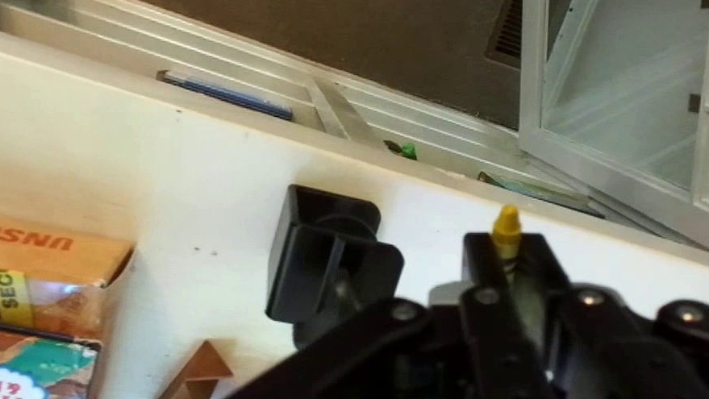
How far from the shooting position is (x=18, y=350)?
10.43 inches

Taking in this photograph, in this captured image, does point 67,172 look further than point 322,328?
Yes

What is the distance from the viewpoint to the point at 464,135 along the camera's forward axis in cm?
136.6

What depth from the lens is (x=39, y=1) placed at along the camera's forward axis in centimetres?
110.5

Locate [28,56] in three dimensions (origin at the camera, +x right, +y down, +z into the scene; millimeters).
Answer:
(-153, -67, 292)

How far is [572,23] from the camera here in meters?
1.31

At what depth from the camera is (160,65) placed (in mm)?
907

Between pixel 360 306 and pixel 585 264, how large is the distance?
17.8 centimetres

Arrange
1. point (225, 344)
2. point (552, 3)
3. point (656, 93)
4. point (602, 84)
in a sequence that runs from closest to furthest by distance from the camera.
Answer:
1. point (225, 344)
2. point (656, 93)
3. point (602, 84)
4. point (552, 3)

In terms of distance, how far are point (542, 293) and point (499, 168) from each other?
946 millimetres

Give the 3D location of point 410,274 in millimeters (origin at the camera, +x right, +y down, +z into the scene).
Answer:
(33, 44, 347)

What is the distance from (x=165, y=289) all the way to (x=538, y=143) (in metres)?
1.09

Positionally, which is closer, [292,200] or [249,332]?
[292,200]

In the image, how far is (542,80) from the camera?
1.30 meters

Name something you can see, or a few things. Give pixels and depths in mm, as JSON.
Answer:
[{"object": "white counter", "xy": [196, 176], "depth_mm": 313}, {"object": "yellow crayon", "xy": [507, 225], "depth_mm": 161}]

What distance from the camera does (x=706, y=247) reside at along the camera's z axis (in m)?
0.76

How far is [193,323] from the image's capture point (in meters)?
0.34
